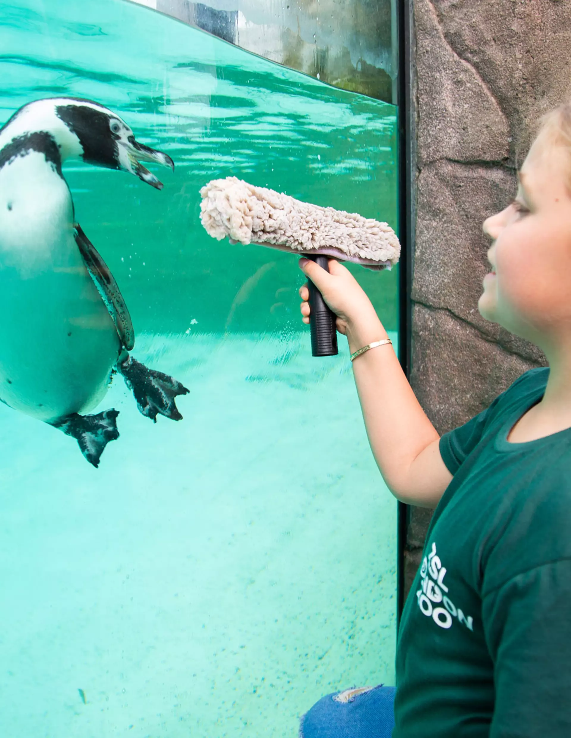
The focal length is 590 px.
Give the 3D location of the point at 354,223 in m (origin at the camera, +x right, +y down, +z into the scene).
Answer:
(0.13, -0.27, 1.09)

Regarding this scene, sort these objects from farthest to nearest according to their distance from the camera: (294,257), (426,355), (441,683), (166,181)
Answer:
1. (426,355)
2. (294,257)
3. (166,181)
4. (441,683)

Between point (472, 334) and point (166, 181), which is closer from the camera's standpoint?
point (166, 181)

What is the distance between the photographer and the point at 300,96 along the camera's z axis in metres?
1.26

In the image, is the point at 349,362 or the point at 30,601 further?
the point at 349,362

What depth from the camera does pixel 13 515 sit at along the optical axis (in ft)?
3.50

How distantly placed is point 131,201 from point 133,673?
96 centimetres

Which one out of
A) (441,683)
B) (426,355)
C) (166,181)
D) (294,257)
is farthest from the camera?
(426,355)

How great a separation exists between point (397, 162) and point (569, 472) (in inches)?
44.6

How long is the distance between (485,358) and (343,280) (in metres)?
0.60

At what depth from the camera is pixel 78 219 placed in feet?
3.37

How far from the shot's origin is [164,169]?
110cm

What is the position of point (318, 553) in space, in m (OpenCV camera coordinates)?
(0.08, 0.46, 1.48)

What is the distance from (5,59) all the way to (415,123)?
95 cm

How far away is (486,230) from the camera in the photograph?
0.71 m

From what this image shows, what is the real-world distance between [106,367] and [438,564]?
2.34ft

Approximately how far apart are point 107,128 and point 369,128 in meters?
0.65

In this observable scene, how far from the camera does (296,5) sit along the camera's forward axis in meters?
1.24

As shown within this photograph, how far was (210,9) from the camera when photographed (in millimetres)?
1105

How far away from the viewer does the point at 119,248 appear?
1.08 metres

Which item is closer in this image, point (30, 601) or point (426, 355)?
point (30, 601)

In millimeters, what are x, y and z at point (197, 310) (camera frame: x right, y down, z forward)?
(-177, -117, 1192)

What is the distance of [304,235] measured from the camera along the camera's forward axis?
990mm
